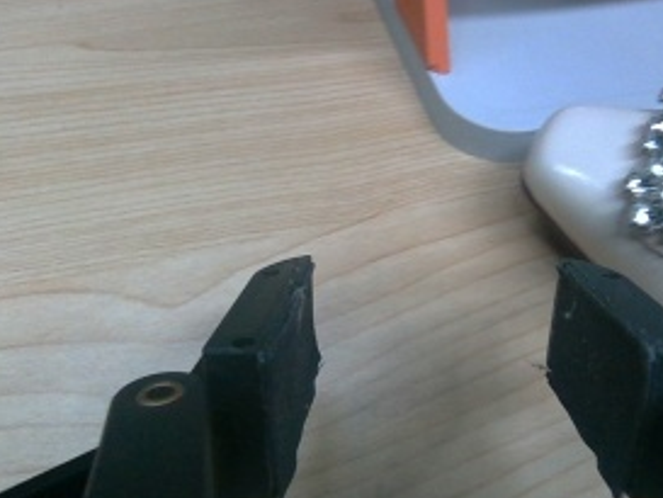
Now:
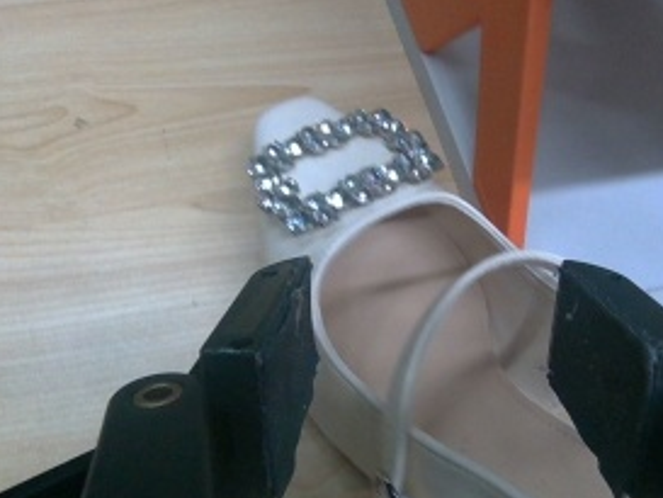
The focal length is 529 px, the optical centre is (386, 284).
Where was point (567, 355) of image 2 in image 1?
on the gripper
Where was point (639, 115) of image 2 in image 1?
out of view
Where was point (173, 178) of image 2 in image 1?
[62, 23]
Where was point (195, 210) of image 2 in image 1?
[81, 48]
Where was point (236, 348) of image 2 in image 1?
on the gripper
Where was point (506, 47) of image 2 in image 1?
out of view
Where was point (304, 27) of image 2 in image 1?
out of view
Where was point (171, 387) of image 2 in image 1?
on the gripper
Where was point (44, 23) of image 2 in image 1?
out of view
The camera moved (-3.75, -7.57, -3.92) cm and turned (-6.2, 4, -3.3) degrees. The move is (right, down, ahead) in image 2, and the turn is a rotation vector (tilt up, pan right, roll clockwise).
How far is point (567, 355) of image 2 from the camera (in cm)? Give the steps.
Same point in image 1: it moves with the camera, so can't triangulate
Depth by eye ≈ 9.9 cm
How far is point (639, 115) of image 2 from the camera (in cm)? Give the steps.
Same point in image 1: out of view, so can't triangulate
Depth by eye ≈ 24.7 cm
